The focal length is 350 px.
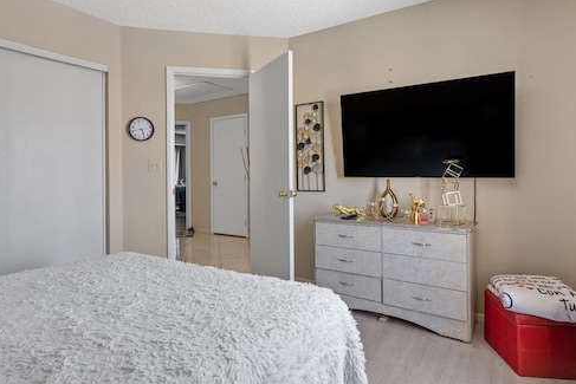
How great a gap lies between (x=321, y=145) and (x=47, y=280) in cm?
234

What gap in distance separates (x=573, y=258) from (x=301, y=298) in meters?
2.04

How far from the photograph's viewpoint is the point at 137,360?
2.83 ft

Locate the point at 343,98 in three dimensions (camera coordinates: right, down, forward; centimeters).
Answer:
(47, -80, 295)

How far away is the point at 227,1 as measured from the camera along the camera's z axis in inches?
103

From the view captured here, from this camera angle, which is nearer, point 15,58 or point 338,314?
point 338,314

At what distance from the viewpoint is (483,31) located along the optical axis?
8.20 ft

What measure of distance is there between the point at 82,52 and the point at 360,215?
104 inches

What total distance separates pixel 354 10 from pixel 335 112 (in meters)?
0.86

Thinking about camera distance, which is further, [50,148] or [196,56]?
[196,56]

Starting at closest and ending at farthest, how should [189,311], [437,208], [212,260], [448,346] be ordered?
[189,311], [448,346], [437,208], [212,260]

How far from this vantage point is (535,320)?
6.39 feet

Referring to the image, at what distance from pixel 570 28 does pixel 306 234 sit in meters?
2.50

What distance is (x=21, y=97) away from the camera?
7.95 ft

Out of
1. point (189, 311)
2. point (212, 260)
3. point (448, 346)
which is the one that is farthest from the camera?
point (212, 260)

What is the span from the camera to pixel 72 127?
8.99 feet

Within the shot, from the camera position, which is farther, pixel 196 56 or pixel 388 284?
pixel 196 56

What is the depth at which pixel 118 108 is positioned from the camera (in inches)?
120

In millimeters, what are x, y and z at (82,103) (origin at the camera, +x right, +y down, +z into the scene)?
(-1699, -734, 2796)

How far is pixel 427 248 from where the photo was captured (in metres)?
2.40

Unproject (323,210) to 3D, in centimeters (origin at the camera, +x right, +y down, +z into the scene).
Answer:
(33, 17, 331)

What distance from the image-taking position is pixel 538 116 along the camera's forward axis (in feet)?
7.73

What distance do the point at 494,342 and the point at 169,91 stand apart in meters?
3.14
